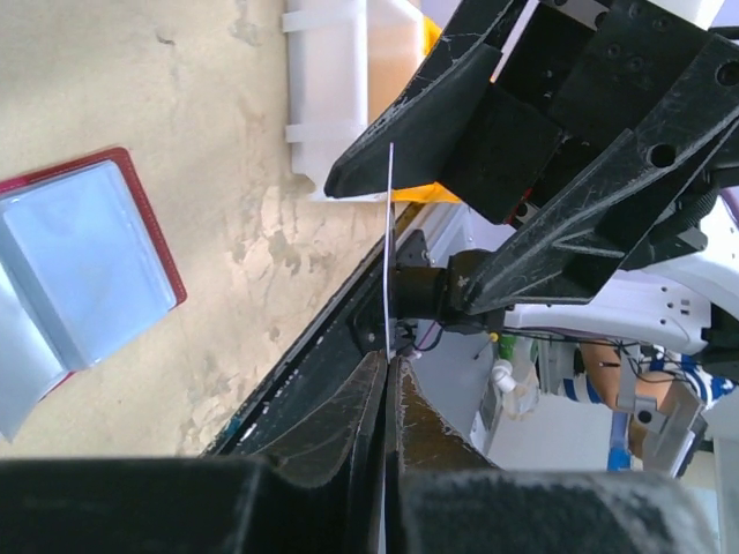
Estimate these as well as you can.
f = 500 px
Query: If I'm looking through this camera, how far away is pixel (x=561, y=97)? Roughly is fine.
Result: Approximately 19 cm
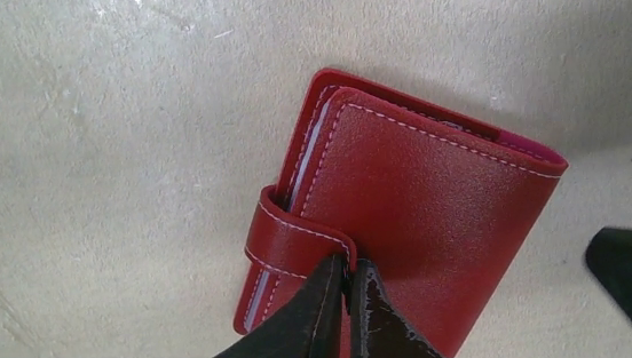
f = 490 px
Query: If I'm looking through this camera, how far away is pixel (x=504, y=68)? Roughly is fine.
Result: Approximately 14 cm
